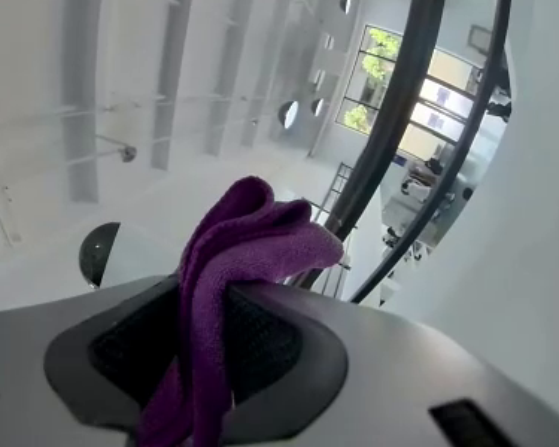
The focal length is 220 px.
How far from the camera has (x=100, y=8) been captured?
1120 mm

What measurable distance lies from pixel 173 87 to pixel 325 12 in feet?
18.455

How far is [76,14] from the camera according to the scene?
100.8cm

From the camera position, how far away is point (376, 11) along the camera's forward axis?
206.55 inches

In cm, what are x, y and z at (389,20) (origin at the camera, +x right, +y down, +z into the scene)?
(393.5, -573.2, 531.1)

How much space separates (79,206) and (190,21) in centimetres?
341.9

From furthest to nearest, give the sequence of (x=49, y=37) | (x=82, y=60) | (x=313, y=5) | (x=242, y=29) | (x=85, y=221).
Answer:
1. (x=313, y=5)
2. (x=242, y=29)
3. (x=85, y=221)
4. (x=82, y=60)
5. (x=49, y=37)

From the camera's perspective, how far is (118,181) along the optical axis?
9.503 ft

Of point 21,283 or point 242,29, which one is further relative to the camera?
point 242,29

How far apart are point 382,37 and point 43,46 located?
8.660 m

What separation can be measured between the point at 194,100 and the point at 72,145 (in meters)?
2.405

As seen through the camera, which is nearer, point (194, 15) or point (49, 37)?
point (49, 37)

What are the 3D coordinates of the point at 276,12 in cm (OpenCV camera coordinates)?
(32.8, -493.9, 409.6)

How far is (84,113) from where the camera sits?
1681 mm

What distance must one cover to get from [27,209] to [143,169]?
2130 millimetres

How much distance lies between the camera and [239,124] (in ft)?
17.593

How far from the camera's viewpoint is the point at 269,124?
21.681ft

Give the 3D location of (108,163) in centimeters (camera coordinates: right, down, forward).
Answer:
(-240.0, -78.4, 249.7)

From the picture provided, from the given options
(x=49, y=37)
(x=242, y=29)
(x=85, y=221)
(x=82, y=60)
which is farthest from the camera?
(x=242, y=29)

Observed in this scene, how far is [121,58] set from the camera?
186.6 cm

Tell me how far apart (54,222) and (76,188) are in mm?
584

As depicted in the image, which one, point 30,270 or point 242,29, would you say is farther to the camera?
point 242,29

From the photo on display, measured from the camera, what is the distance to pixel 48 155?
5.287ft
